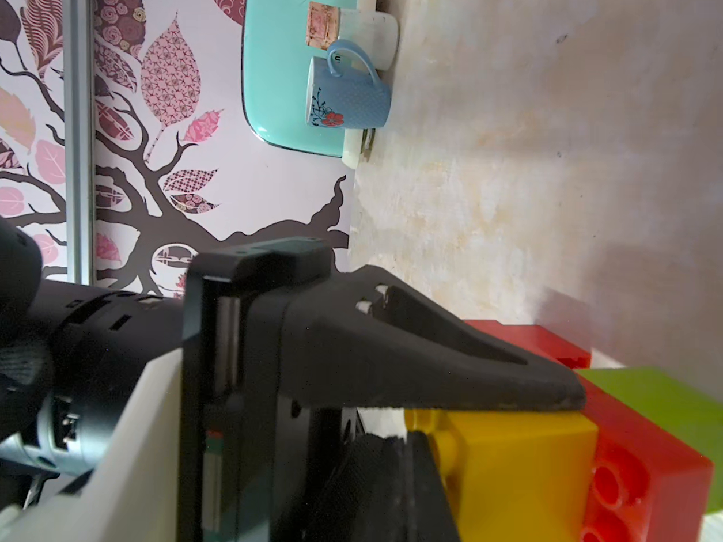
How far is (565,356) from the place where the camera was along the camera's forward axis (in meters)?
0.162

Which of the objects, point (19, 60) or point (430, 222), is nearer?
point (430, 222)

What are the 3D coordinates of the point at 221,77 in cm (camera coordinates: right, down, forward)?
(-24.2, -32.1, 69.3)

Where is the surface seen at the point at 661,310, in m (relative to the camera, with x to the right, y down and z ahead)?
(0.111, 0.014, 0.132)

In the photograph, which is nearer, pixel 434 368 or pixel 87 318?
pixel 434 368

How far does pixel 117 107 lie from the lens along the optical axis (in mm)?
683

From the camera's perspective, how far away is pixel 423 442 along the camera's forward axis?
90mm

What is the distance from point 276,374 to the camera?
10.2cm

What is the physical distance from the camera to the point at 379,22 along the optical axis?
0.462 meters

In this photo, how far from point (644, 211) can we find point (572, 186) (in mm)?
42

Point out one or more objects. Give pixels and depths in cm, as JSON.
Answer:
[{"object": "chunky yellow studded plastic brick", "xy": [516, 478], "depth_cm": 9.3}, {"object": "red studded plastic brick", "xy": [648, 504], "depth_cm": 8.5}]

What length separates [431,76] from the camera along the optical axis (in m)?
0.354

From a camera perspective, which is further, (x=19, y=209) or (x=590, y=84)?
(x=19, y=209)

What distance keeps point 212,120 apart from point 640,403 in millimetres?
749

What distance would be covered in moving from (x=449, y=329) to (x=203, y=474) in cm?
7.3

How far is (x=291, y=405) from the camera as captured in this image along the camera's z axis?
0.113 metres

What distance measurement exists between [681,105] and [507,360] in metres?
0.109

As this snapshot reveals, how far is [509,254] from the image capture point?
0.226m
